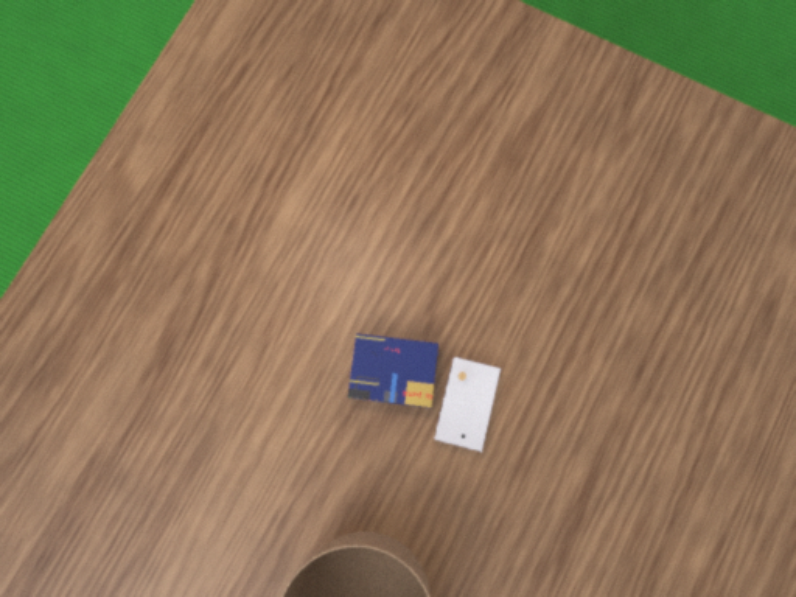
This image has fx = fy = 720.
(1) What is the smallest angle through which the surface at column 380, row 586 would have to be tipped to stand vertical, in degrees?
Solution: 90°.
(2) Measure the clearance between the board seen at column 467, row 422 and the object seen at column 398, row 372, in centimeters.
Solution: 1.3 centimetres.
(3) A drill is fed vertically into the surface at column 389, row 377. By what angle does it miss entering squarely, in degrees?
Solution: 0°.
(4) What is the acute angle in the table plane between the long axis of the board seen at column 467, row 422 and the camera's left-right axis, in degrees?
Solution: 76°.
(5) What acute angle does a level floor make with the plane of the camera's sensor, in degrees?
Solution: 12°.
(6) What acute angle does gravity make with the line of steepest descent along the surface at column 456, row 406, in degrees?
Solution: 89°.
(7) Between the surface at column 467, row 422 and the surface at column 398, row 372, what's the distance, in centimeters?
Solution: 10.4 centimetres.
